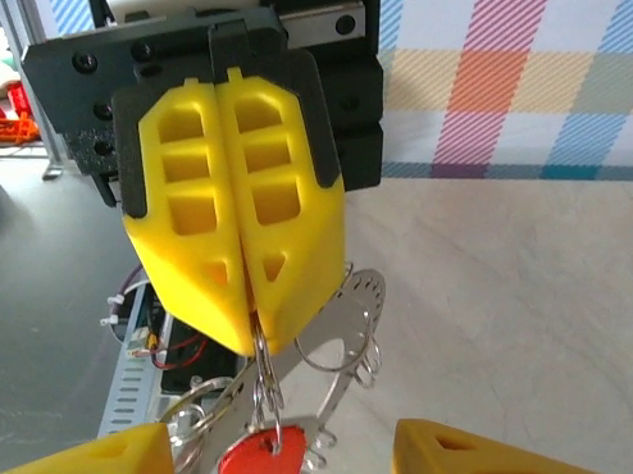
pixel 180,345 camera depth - 486 millimeters
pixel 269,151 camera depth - 117 millimeters
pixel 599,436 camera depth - 460 millimeters
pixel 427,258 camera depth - 618 millimeters
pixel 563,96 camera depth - 736 millimeters
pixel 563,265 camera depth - 623 millimeters
